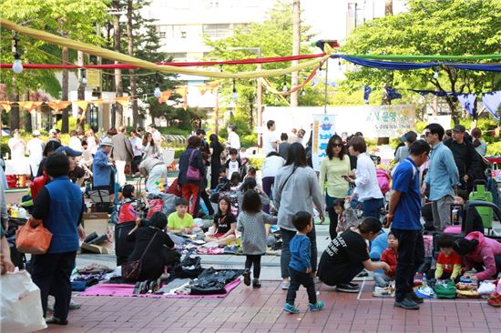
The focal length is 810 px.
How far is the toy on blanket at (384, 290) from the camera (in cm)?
918.8
